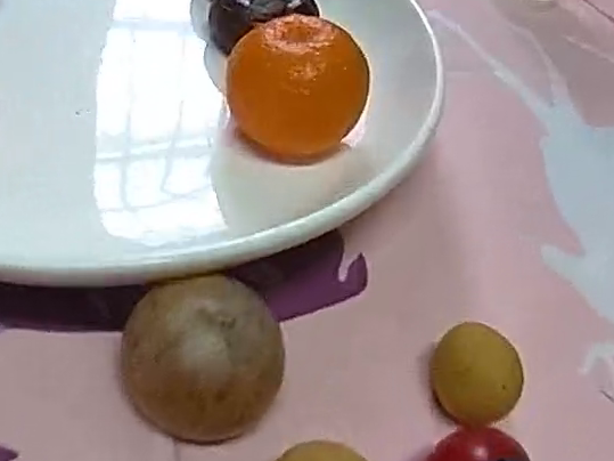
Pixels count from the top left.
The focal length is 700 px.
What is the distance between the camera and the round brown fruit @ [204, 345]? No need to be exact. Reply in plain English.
16 centimetres, roughly.
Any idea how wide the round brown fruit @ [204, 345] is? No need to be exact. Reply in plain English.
Something like 4 centimetres.
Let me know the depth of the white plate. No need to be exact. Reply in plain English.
Close to 22 centimetres.
